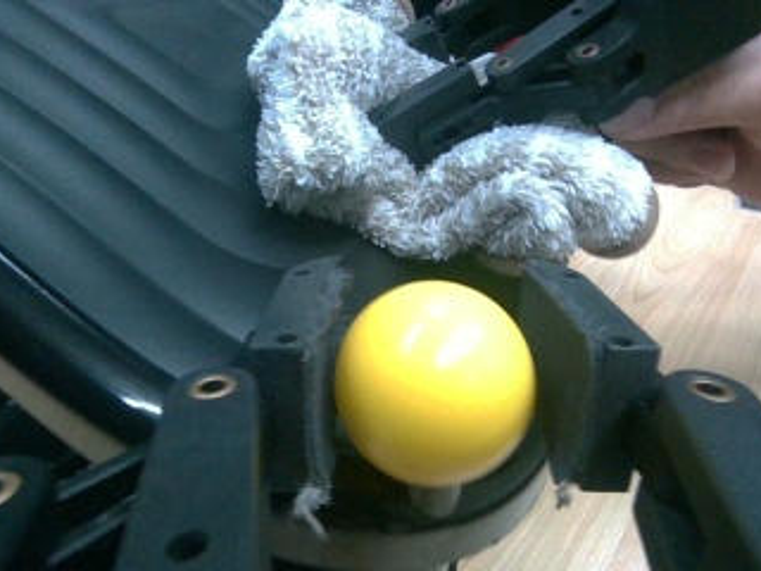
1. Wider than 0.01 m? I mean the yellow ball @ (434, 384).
Yes.
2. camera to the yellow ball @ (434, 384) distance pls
Its depth is about 0.071 m.
